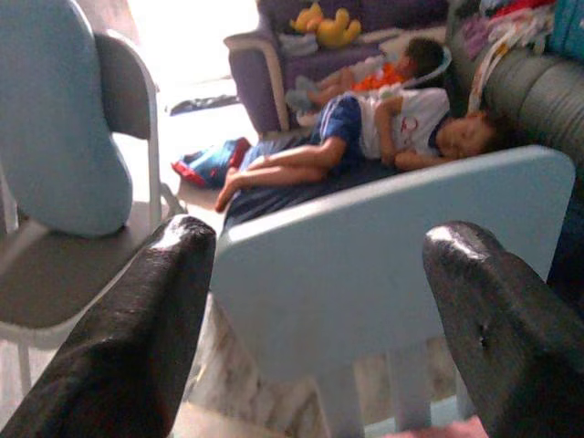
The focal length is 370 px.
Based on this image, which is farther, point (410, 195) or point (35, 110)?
point (35, 110)

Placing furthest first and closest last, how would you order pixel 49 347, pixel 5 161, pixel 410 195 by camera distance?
1. pixel 5 161
2. pixel 49 347
3. pixel 410 195

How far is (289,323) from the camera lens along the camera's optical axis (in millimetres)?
360

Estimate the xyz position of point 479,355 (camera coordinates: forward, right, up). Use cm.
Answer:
(7.6, 3.8, -2.8)

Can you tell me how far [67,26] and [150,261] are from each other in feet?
2.381

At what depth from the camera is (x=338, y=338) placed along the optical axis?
0.386 metres

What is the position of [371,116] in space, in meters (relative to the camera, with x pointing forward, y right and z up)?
(1.085, 0.224, 0.304)

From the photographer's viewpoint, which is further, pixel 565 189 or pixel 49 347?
pixel 49 347

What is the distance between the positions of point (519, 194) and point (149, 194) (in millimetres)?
620

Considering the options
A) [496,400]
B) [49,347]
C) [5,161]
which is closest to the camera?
[496,400]

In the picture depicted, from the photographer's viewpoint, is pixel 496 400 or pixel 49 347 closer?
pixel 496 400

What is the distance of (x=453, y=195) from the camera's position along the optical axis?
0.334m

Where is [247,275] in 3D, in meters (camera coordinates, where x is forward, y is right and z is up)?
(0.322, -0.041, -0.047)

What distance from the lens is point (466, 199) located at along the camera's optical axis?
1.113 ft

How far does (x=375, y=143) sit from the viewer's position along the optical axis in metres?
1.093

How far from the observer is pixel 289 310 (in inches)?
13.83

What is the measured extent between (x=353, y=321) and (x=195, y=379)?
0.703 meters

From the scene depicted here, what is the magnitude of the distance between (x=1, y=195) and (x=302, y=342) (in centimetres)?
81.0

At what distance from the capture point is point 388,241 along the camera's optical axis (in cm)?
33.9

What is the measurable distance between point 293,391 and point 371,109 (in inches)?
31.28

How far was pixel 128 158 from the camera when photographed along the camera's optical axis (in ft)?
2.390

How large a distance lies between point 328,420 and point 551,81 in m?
1.016

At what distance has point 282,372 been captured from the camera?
39.5cm
